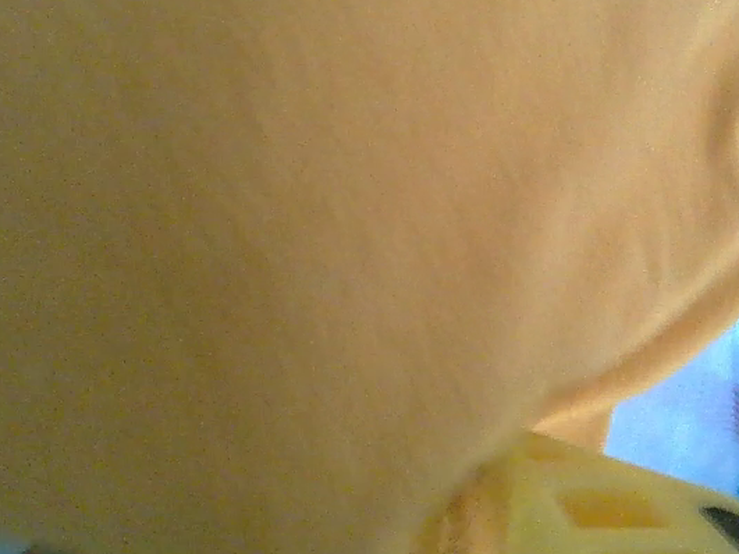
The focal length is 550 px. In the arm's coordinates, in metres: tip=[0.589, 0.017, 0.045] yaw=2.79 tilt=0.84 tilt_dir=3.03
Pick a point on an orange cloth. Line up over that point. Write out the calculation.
Orange cloth: pixel (578, 96)
Spot straight below the gripper: (405, 455)
Error right in the image ~ 0.043 m
Error up in the image ~ 0.058 m
Image right, in the arm's axes = (cos(yaw), sin(yaw)) = (cos(2.79), sin(2.79)) = (-0.939, 0.344)
Image up, in the arm's axes = (-sin(yaw), cos(yaw)) = (-0.344, -0.939)
Move = error right * image right + error up * image up = 0.043 * (-0.939, 0.344) + 0.058 * (-0.344, -0.939) = (-0.060, -0.040) m
Goal = tip + move = (0.589, 0.017) + (-0.060, -0.040) = (0.529, -0.023) m
Distance to move = sqrt((-0.060)**2 + (-0.040)**2) = 0.072 m
Lined up before moving (within 0.02 m)? 0.072 >= 0.02, so no
